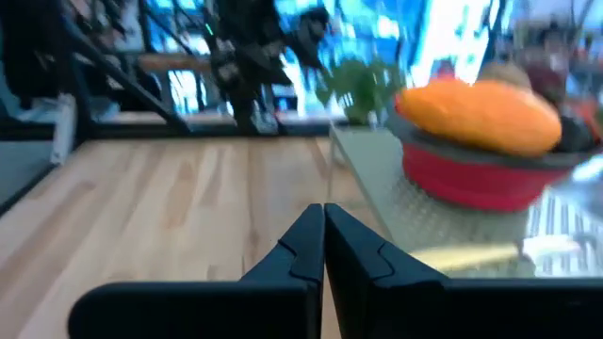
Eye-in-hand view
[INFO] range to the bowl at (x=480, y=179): 259 mm.
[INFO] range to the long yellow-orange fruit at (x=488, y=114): 220 mm.
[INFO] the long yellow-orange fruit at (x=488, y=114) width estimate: 50 mm.
